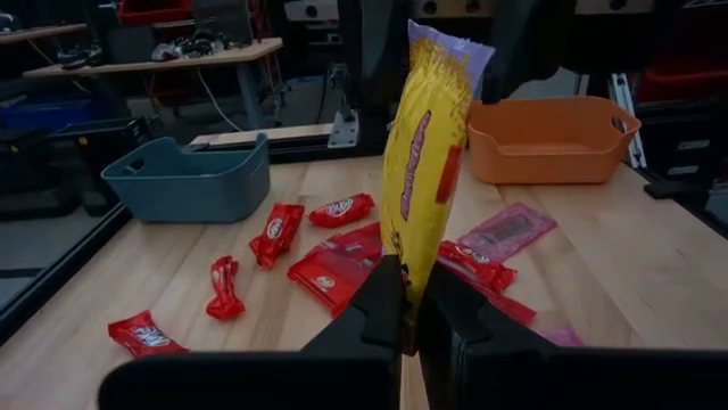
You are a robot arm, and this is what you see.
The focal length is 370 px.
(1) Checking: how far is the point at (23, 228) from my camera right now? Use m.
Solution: 2.212
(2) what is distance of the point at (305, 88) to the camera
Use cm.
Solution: 391.8
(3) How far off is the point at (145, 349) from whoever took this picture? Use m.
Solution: 0.309
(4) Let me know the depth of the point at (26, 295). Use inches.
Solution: 15.2
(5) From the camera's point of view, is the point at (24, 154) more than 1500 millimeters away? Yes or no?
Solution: yes
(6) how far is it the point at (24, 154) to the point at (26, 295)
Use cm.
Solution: 236.3
